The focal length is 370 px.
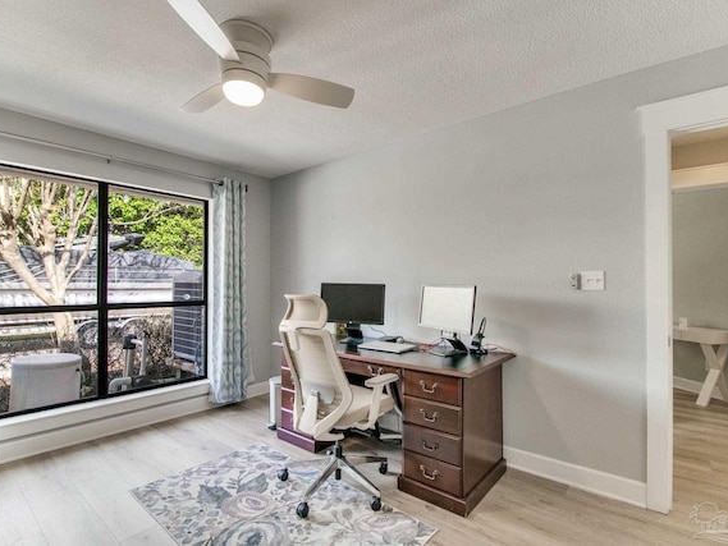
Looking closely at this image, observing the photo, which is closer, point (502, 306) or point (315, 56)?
point (315, 56)

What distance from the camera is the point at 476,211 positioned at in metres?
2.79

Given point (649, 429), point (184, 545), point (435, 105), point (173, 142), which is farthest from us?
point (173, 142)

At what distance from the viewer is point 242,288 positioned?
3.81 m

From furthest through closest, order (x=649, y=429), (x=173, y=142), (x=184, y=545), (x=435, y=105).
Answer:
1. (x=173, y=142)
2. (x=435, y=105)
3. (x=649, y=429)
4. (x=184, y=545)

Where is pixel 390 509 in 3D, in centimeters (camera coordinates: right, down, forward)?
(15, 131, 206)

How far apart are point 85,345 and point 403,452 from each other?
9.11 feet

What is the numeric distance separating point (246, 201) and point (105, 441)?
8.40 ft

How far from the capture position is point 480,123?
109 inches

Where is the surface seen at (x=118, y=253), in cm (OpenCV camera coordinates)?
(-221, -17, 325)

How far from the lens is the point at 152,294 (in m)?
3.49

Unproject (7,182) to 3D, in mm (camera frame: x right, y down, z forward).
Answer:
(-2707, -688, 2719)

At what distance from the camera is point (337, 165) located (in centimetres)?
371

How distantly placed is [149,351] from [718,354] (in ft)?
18.7

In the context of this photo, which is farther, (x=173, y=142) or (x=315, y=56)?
(x=173, y=142)

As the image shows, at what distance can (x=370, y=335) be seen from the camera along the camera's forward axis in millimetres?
3353

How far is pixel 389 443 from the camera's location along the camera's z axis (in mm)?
2952

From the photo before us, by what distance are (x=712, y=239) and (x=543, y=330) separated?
3.31m

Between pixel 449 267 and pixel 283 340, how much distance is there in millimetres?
1416

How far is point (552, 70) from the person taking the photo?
217cm

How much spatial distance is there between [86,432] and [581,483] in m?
3.57

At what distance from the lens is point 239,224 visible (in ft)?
12.5

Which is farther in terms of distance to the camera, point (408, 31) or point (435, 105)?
point (435, 105)
